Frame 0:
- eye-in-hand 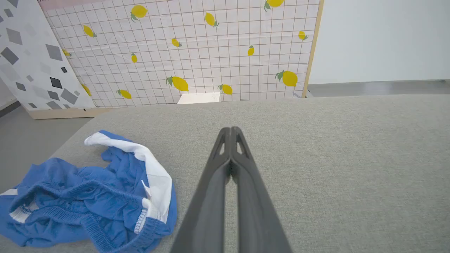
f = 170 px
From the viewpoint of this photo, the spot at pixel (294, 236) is 18.3 centimetres away.
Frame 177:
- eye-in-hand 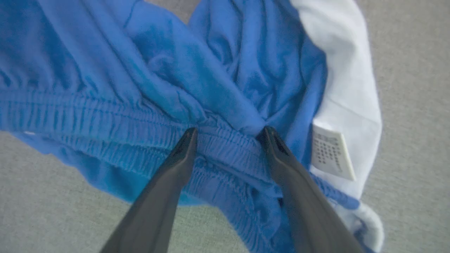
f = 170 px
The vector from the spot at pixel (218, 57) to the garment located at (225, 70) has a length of 1.1 centimetres.
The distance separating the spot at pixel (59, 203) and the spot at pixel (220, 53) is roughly 15.3 centimetres.
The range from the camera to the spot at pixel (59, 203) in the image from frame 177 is 11.6 centimetres.
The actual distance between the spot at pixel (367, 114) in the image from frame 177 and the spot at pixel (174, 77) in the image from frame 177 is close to 11.3 centimetres.
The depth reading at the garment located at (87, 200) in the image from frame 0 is 19.6 centimetres.
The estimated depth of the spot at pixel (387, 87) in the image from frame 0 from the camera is 107.7 centimetres.
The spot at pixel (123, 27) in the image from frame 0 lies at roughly 76.9 centimetres from the camera.
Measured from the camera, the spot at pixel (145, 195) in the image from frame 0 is 19.9 centimetres away.
